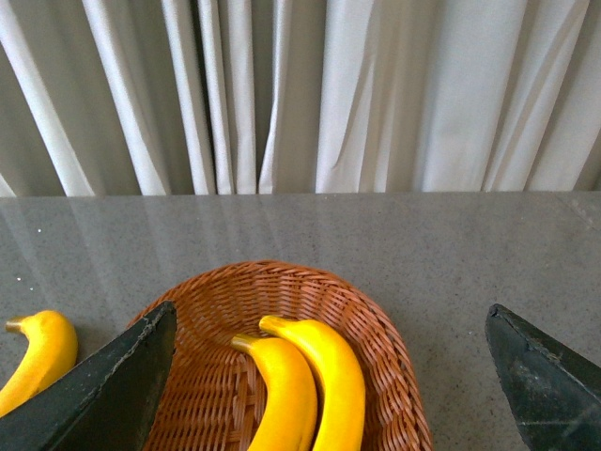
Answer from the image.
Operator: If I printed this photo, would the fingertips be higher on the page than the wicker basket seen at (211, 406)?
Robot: yes
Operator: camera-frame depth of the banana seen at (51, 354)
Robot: 33.5 cm
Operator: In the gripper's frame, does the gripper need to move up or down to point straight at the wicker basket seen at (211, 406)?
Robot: down
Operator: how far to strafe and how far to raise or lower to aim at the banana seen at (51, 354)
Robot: 23.4 cm to the left, 19.5 cm down
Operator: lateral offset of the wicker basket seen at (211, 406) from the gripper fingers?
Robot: 8.4 cm to the left
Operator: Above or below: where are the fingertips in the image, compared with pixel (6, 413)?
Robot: above
